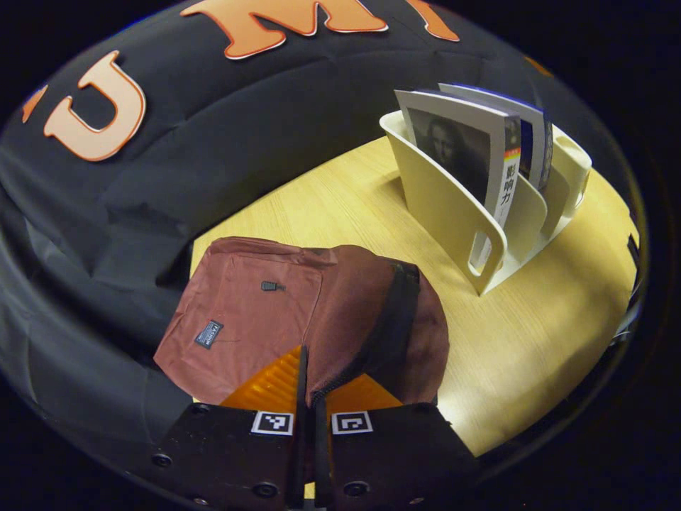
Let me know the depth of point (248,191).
521 millimetres, roughly.
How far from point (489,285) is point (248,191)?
My estimate is 555 millimetres.
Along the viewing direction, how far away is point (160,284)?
Roughly 474 millimetres from the viewpoint.
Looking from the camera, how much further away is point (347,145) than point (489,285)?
Just about 282 millimetres.
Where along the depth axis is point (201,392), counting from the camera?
Depth: 203 millimetres.
